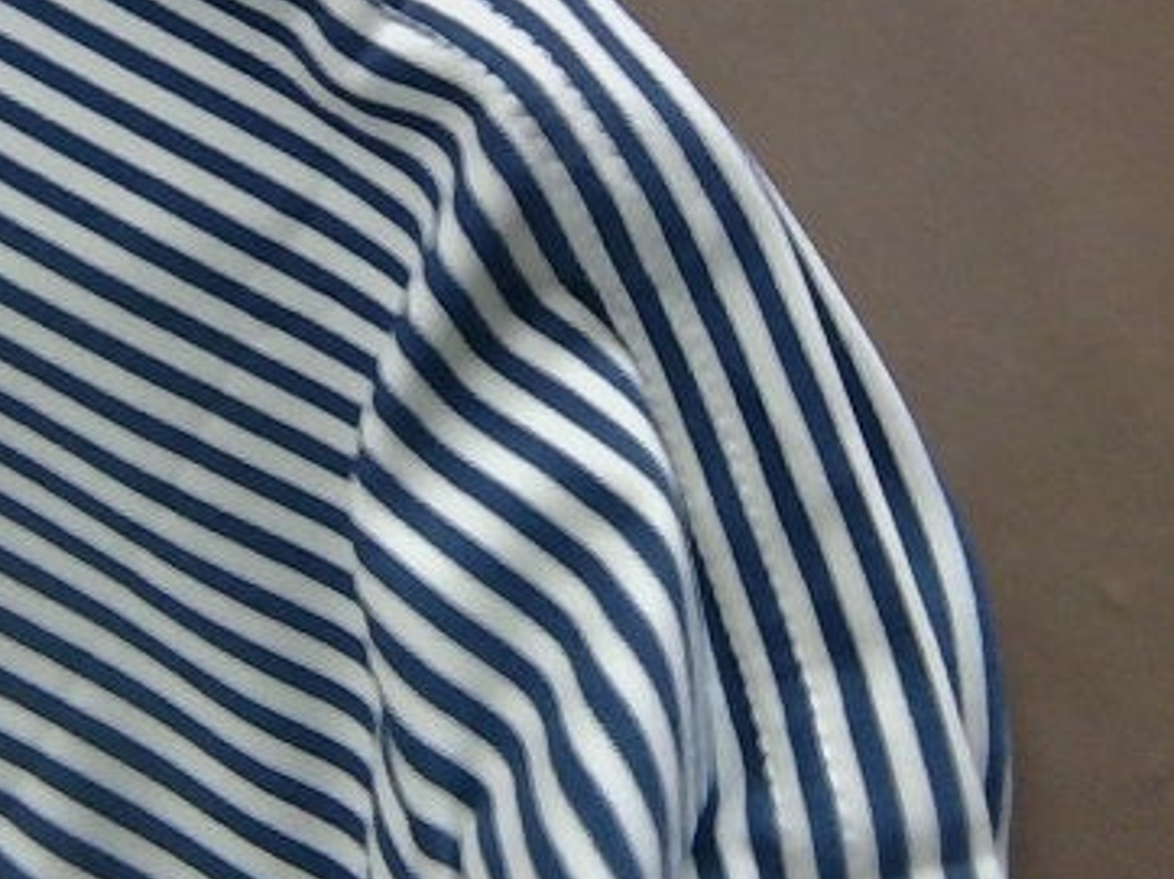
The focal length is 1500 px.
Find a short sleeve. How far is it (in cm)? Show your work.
Location: (692, 721)
Edge pixels: (356, 560), (958, 523)
Size in the image = √((958 - 356)² + (560 - 523)²) = 603 px
Real size ≈ 7.5 cm
Depth = focal length · real size / size in the image = 1500 · 7.5 / 603 = 18.7 cm
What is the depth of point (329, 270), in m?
0.197
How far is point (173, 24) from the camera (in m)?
0.196
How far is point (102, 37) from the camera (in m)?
0.198
